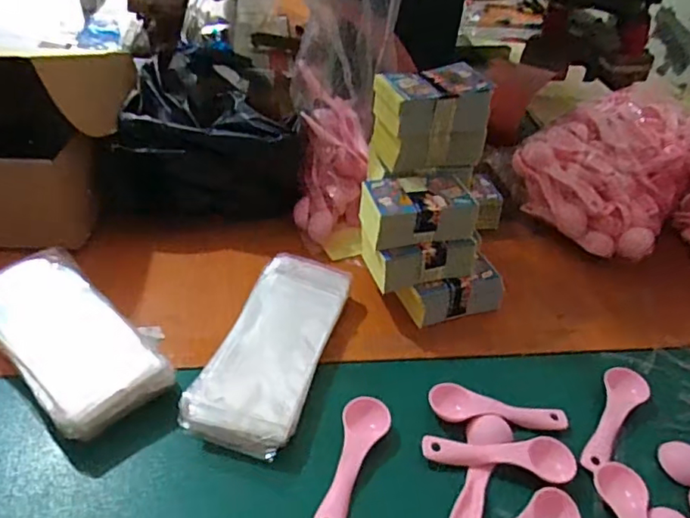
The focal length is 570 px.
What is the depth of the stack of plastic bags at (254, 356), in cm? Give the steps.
Edges: (299, 257), (224, 448)
Real span across the view ~ 17.7 cm
Span in pixels = sqrt((299 - 224)**2 + (448 - 257)**2) = 205 px
Depth = focal length * real span / span in pixels = 570 * 17.7 / 205 = 49.2 cm
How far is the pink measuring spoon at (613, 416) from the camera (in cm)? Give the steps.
Edges: (623, 367), (593, 472)
Real span across the view ~ 9.1 cm
Span in pixels = sqrt((623 - 593)**2 + (472 - 367)**2) = 109 px
Depth = focal length * real span / span in pixels = 570 * 9.1 / 109 = 47.6 cm
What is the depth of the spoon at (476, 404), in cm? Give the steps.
Edges: (427, 397), (568, 426)
Real span across the view ~ 11.9 cm
Span in pixels = sqrt((568 - 427)**2 + (426 - 397)**2) = 144 px
Depth = focal length * real span / span in pixels = 570 * 11.9 / 144 = 47.1 cm
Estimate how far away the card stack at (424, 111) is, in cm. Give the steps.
Edges: (373, 113), (489, 113)
Real span across the view ~ 11.4 cm
Span in pixels = 489 - 373 = 116 px
Depth = focal length * real span / span in pixels = 570 * 11.4 / 116 = 56.0 cm
